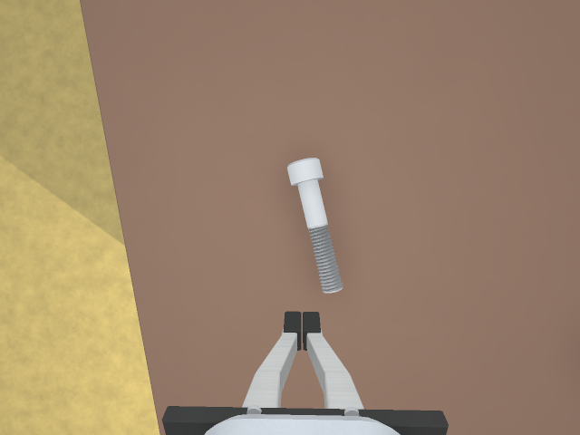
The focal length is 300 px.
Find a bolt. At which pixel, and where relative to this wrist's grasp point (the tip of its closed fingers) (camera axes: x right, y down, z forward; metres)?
(316, 219), offset (0.018, -0.055, 0.106)

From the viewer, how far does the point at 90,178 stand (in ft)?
4.036

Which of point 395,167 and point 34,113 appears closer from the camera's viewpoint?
point 395,167

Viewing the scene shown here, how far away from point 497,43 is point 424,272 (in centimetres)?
23.3

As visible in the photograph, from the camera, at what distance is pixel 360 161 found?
298 millimetres

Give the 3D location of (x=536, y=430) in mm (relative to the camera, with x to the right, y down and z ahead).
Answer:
(243, 210, 298)

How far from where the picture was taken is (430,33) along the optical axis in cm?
29.5

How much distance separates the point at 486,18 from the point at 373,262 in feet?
0.856

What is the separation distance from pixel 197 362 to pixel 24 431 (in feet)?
5.125

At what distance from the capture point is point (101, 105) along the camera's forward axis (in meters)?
0.301

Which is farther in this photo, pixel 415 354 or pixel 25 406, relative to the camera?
pixel 25 406

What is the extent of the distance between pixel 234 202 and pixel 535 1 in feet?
1.153

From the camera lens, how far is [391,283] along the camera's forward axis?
29.9 centimetres

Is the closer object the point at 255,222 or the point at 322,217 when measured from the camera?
the point at 322,217

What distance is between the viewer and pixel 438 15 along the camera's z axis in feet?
0.967

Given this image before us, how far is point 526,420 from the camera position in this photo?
11.75 inches

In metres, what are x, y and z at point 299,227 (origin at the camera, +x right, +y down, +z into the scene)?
(0.009, 0.009, 0.300)

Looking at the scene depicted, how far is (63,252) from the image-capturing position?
123.6cm
